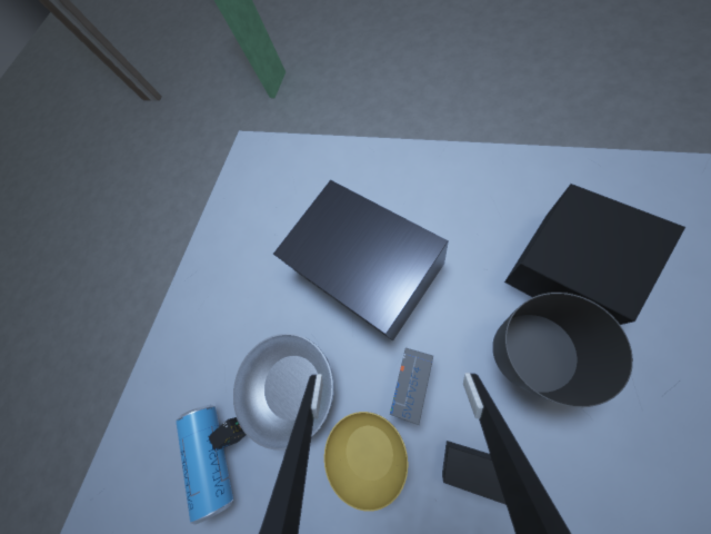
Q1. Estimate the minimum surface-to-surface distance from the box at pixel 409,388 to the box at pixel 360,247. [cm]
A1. 2.5

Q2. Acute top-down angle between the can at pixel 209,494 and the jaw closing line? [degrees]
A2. 67

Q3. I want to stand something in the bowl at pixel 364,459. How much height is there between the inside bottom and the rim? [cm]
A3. 3.2

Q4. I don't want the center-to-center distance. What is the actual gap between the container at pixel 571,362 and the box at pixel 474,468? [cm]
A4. 8.3

